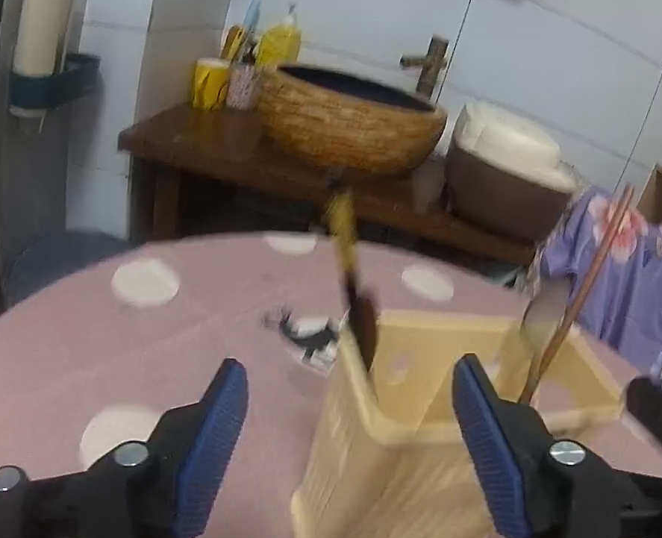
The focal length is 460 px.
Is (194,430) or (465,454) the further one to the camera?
(465,454)

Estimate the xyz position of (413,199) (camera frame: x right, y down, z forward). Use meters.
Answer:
(0.148, -0.125, 0.810)

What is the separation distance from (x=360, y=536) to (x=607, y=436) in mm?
323

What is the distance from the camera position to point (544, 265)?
0.775 meters

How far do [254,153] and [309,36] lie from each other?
1.510ft

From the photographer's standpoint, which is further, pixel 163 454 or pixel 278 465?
pixel 278 465

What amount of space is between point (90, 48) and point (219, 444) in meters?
0.926

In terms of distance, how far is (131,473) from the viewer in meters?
0.067

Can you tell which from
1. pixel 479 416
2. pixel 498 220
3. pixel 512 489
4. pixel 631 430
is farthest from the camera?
pixel 498 220

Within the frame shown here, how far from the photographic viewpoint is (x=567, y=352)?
9.27 inches

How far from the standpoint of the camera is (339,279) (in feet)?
1.732

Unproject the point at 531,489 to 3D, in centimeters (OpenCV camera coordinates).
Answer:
(3.4, 3.8, 6.6)

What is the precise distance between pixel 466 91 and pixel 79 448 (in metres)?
1.134

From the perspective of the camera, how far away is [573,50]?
97.8 cm

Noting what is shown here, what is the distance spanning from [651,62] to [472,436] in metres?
1.351

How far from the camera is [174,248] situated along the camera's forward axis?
493 millimetres

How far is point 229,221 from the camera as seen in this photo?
3.476ft

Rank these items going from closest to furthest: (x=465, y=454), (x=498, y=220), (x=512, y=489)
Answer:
(x=512, y=489) < (x=465, y=454) < (x=498, y=220)

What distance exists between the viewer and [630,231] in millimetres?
724

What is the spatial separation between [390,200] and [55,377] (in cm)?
61.1

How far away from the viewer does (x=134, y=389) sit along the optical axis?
0.321 m

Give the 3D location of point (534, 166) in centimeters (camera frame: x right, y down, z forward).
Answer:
(32.8, -16.5, 67.5)

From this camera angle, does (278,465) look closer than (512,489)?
No
